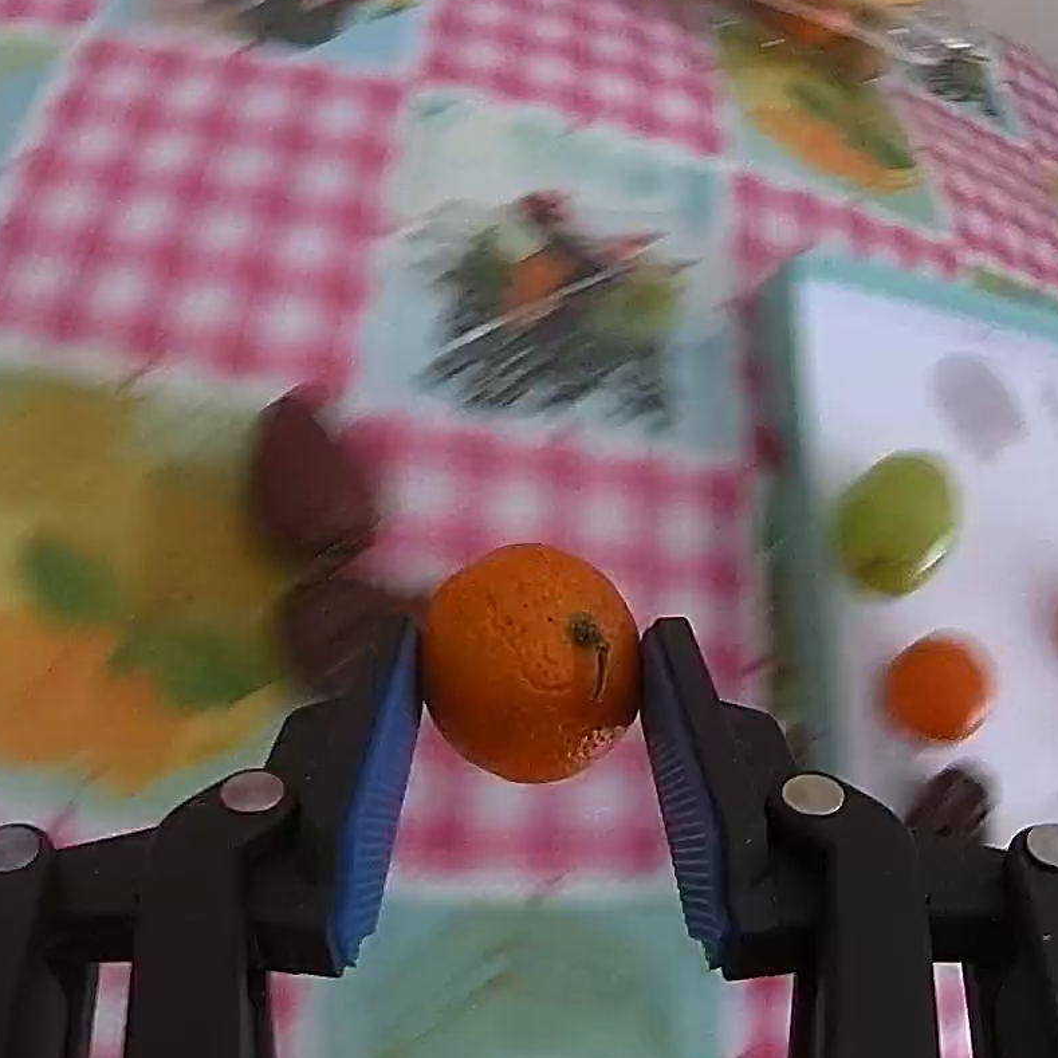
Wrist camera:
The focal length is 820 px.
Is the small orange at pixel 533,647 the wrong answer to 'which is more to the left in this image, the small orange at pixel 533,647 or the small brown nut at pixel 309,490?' yes
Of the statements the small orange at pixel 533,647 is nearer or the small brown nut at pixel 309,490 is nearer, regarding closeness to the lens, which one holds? the small orange is nearer
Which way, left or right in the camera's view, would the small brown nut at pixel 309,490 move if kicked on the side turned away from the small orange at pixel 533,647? right
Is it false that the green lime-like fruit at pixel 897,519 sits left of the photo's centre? yes
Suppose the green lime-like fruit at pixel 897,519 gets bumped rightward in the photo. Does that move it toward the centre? no
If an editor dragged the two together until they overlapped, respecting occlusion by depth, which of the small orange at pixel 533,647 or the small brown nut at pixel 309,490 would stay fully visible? the small orange
